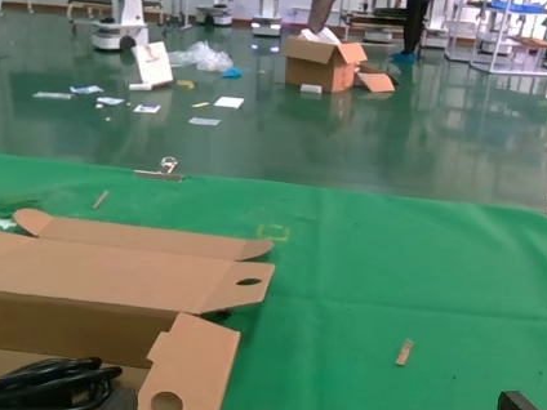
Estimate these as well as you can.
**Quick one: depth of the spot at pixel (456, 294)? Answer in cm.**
Somewhere near 53.0 centimetres.

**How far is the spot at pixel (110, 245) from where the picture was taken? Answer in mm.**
The depth is 585 millimetres.

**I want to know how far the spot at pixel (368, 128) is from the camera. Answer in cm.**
I'd estimate 352.5 centimetres.

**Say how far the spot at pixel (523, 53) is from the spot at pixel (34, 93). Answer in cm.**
approx 473.0 centimetres

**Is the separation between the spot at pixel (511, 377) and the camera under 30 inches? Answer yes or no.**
yes

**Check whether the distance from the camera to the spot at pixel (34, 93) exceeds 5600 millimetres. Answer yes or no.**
no

